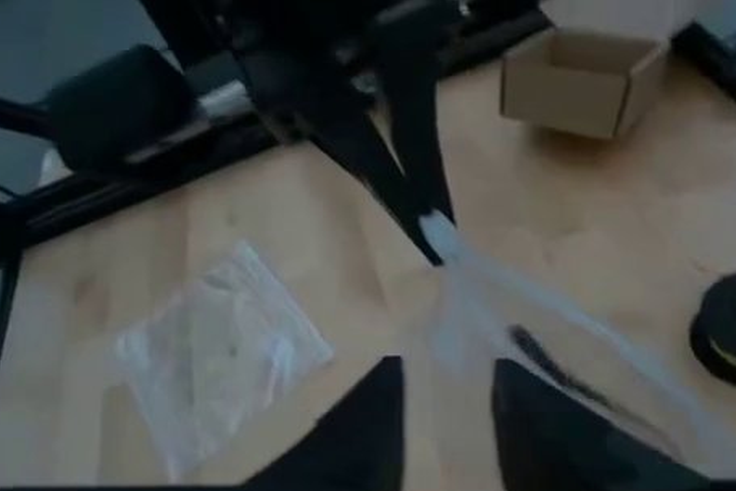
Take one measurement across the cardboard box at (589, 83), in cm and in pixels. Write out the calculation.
Actual size ≈ 13.5 cm
Opposite edges: (501, 74), (657, 91)
Apparent size = sqrt((657 - 501)^2 + (91 - 74)^2) = 157 px
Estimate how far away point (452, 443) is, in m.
0.35
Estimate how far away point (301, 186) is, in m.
0.53
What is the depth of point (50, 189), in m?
0.60
